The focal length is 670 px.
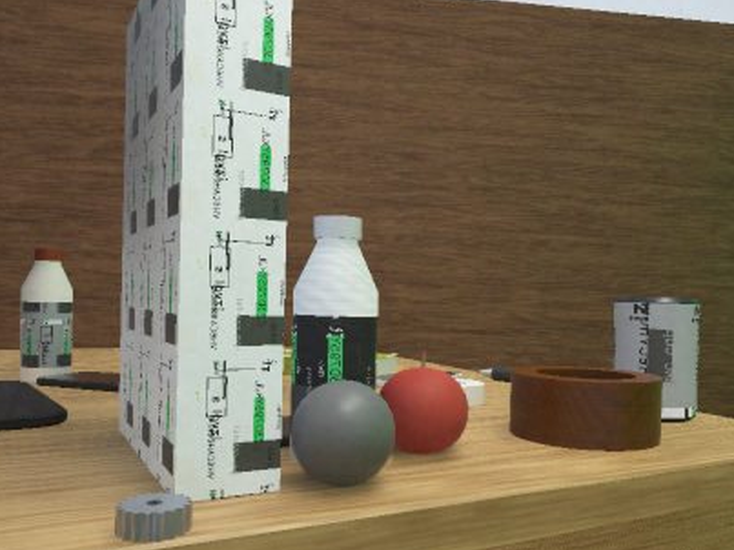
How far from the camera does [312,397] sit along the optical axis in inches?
13.71

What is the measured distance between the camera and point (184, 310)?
32.3cm

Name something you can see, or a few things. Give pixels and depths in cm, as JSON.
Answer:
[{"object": "can", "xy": [660, 348], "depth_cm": 56.9}, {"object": "bottle", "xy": [46, 317], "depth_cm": 75.1}, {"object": "ball", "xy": [343, 434], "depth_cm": 33.1}, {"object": "gear", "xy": [153, 518], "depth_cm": 27.2}]

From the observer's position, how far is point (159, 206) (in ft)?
1.223

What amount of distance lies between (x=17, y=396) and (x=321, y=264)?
337 millimetres

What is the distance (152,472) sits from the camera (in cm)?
37.2

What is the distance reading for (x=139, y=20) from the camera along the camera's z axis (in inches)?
17.80

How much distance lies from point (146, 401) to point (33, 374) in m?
0.428

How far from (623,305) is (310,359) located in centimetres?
33.0

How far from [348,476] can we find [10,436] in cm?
26.9

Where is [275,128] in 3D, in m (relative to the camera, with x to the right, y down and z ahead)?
(-0.046, -0.074, 0.346)

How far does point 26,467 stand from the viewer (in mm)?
385

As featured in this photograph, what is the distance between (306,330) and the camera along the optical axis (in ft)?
1.325

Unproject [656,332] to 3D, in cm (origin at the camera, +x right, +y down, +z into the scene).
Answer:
(25.4, 5.1, 57.0)

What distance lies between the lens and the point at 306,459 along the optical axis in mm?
339
